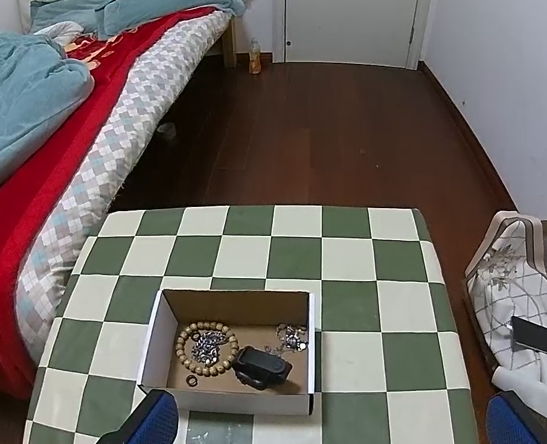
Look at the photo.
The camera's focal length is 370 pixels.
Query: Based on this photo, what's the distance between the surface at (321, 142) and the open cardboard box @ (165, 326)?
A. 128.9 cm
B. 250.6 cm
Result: A. 128.9 cm
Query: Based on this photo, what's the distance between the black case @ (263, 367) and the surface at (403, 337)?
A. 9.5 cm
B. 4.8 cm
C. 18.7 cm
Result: C. 18.7 cm
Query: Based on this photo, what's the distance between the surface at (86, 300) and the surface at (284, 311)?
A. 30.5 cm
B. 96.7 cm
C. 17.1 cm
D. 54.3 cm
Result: A. 30.5 cm
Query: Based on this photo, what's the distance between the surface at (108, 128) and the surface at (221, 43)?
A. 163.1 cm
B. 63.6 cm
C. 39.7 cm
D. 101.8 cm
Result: A. 163.1 cm
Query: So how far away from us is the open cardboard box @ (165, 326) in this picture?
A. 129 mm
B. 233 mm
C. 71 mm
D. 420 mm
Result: D. 420 mm
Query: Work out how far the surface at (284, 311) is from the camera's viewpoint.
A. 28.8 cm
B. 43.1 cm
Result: B. 43.1 cm
